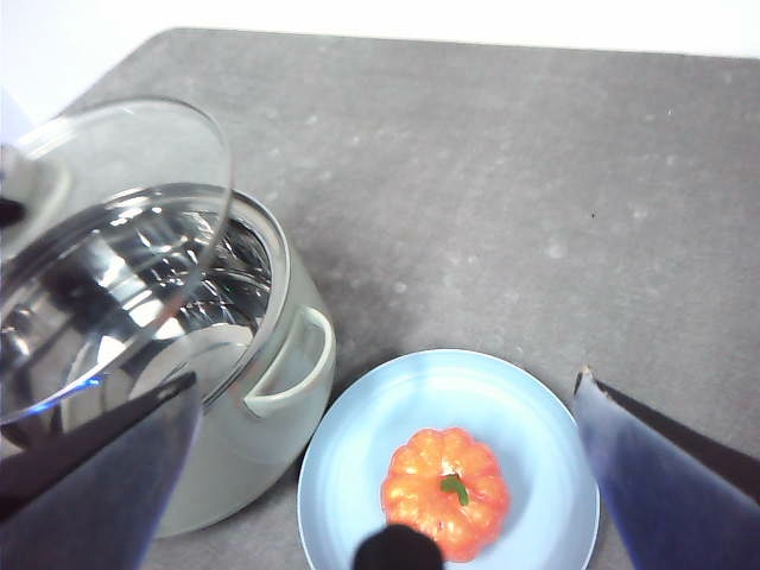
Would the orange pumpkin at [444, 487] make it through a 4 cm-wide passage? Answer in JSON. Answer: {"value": false}
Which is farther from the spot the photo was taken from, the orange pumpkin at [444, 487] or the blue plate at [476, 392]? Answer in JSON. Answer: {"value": "blue plate"}
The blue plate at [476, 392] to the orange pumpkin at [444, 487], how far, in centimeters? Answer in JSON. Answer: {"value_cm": 10.4}
